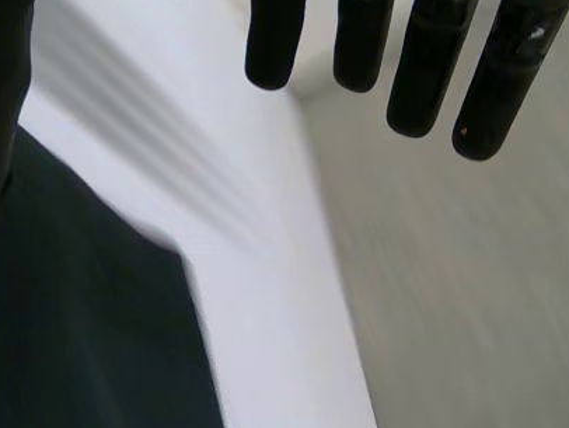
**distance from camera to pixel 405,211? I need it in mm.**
730 mm

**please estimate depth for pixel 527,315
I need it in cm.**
59.8 cm

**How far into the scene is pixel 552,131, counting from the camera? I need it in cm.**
68.4 cm

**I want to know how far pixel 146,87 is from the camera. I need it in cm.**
41.5 cm

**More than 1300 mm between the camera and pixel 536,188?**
No

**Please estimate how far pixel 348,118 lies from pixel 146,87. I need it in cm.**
48.6 cm

